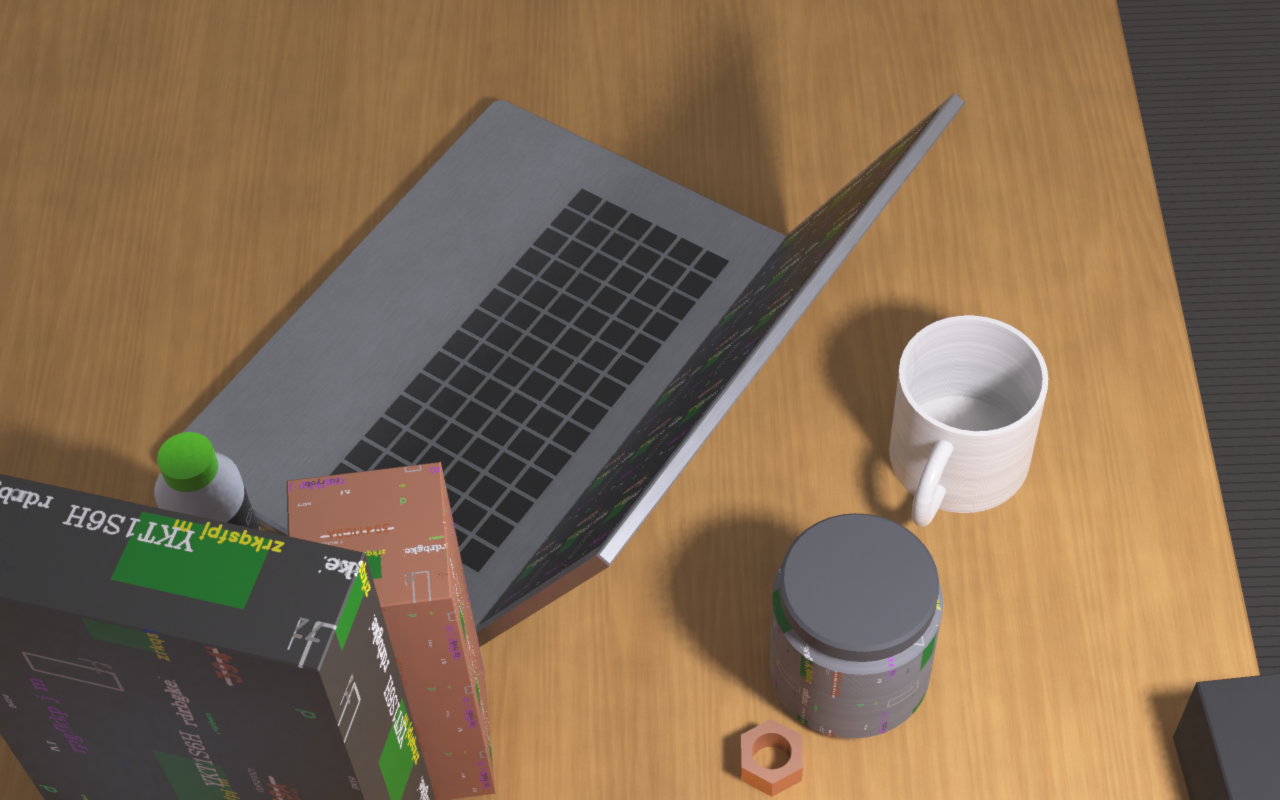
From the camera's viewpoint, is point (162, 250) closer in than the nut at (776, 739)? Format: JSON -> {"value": false}
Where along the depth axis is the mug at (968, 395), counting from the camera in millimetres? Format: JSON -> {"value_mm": 1195}
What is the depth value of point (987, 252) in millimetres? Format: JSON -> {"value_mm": 1263}
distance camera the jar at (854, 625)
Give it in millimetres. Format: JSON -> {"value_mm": 1004}
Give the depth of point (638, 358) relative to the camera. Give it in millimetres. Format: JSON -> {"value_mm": 1210}
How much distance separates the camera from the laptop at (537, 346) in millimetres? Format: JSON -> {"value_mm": 1217}
